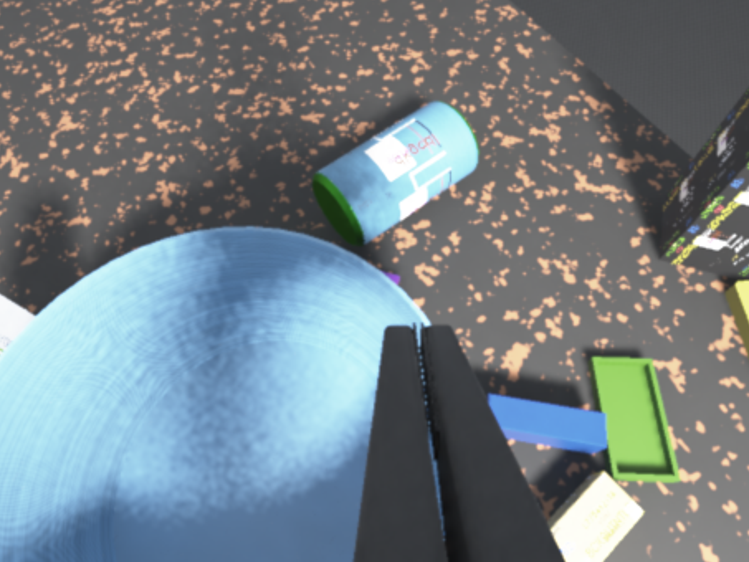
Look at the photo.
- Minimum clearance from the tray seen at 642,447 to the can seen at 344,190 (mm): 162
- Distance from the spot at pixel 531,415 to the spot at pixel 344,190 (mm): 191
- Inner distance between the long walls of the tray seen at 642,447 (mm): 33
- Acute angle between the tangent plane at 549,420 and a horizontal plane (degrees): 0
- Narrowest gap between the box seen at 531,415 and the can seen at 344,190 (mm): 137
